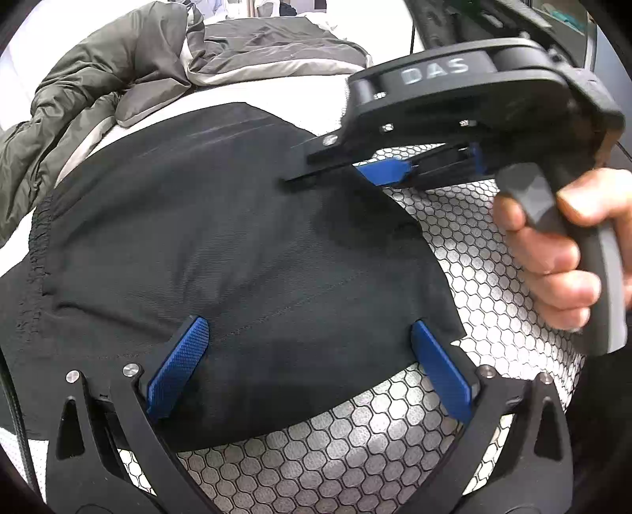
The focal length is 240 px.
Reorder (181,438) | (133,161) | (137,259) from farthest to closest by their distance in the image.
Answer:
(133,161)
(137,259)
(181,438)

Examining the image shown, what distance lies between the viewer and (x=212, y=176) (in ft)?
0.560

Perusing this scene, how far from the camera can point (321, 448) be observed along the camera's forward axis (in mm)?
85

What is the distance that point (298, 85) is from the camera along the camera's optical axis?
421 millimetres

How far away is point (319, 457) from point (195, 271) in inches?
4.75

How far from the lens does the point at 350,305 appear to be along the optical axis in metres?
0.127

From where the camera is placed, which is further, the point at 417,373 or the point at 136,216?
the point at 136,216

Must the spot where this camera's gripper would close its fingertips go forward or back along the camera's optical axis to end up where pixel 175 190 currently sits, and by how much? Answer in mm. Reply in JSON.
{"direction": "forward", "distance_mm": 32}

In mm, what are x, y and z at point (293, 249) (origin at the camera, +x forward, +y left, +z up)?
(146, 9, 3)

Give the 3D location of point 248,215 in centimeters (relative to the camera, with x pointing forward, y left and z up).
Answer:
(15.6, 4.0, 2.6)

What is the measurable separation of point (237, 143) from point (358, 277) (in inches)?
5.90

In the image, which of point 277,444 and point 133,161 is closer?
point 277,444

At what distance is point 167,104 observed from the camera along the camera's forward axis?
425 millimetres

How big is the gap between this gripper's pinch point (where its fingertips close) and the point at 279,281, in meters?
0.026

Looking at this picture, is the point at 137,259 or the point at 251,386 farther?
the point at 137,259

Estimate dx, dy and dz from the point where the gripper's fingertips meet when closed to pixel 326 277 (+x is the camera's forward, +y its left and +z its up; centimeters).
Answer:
(0.6, -1.0, 2.2)

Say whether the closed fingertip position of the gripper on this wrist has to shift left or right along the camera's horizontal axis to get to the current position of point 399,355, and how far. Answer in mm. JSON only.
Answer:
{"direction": "right", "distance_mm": 47}

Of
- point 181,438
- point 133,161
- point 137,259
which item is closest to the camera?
point 181,438

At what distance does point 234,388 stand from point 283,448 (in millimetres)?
39

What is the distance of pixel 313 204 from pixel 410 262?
74 millimetres

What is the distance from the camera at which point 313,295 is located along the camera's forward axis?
13.1 centimetres

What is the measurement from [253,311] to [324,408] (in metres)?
0.062

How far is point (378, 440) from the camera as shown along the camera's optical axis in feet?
0.278

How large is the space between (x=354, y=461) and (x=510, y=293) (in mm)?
144

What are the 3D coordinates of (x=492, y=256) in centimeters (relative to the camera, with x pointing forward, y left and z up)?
(14.3, -13.4, -0.1)

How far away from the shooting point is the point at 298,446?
8.6 centimetres

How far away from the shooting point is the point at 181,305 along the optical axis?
0.123m
